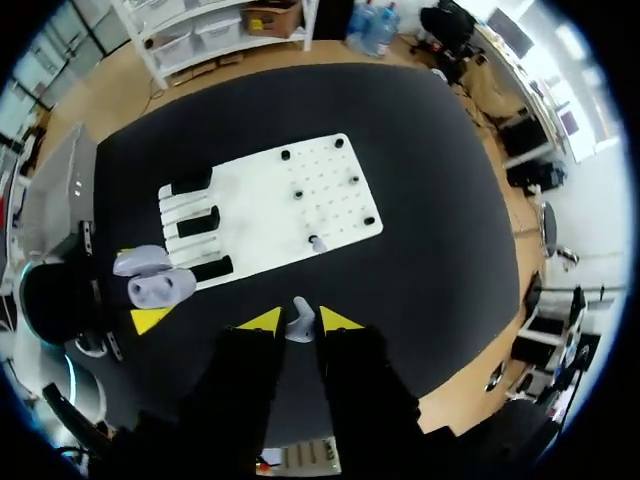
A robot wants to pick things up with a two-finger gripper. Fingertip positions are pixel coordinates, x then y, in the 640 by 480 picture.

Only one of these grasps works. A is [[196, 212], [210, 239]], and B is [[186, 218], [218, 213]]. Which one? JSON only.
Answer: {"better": "A", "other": "too_narrow"}

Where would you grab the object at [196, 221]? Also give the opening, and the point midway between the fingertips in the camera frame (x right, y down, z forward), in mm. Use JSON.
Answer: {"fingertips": [[200, 210], [207, 241]], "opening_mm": 42, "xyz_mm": [-134, -10, 249]}

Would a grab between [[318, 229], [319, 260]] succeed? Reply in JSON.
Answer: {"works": true}

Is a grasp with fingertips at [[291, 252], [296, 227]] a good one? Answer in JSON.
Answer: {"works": false, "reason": "misses"}

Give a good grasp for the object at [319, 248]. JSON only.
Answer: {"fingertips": [[302, 246], [330, 244]]}

